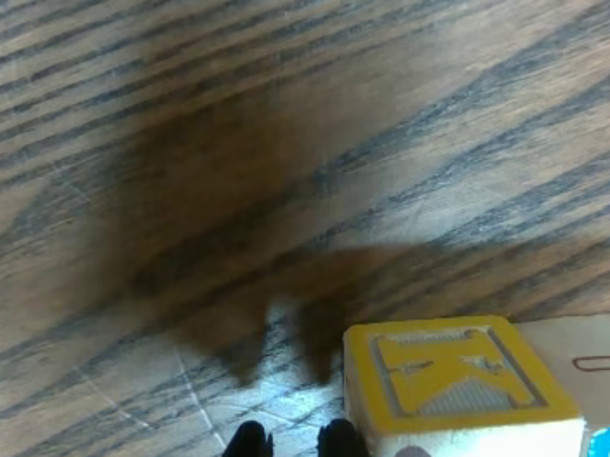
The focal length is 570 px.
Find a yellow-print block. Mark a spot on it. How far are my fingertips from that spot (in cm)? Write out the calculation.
Where the fingertips would meet: at (281, 451), depth ≈ 9.5 cm
Yellow-print block: at (449, 372), depth ≈ 8.8 cm
Ahead = object depth − fingertip depth = 8.8 − 9.5 = -0.7 cm
Right of the fingertips ≈ 2.6 cm
Down from the fingertips ≈ -1.5 cm
Total distance = √(ahead² + right² + down²) = √((-0.7)² + 2.6² + (-1.5)²) = 3.1 cm
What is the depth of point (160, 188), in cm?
9.1
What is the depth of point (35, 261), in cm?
9.5
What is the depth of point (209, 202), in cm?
9.3
